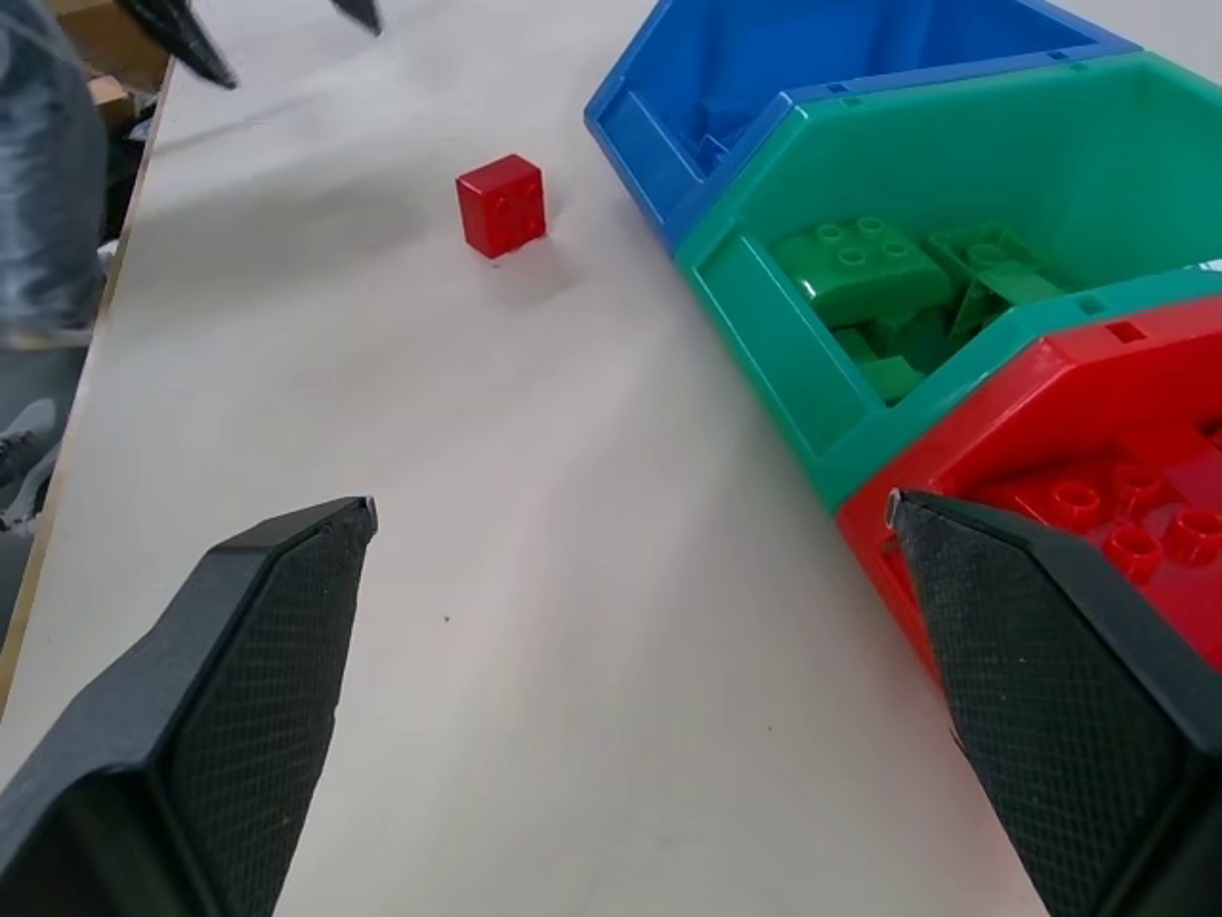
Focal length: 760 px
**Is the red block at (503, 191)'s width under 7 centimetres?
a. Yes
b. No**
a. Yes

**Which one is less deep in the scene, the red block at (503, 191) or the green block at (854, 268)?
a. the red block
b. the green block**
b. the green block

